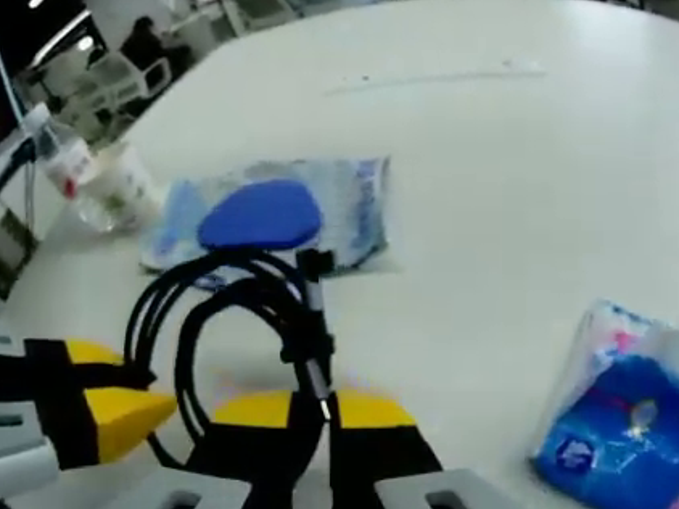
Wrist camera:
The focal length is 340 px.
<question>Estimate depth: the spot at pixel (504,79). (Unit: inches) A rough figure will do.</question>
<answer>13 in.</answer>
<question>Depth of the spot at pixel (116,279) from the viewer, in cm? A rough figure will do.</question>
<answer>28 cm.</answer>
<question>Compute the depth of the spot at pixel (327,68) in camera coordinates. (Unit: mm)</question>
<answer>478 mm.</answer>
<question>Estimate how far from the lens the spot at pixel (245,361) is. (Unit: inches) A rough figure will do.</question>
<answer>8 in.</answer>
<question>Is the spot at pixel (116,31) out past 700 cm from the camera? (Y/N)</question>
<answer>N.</answer>
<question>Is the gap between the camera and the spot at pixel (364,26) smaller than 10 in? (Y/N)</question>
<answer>N.</answer>
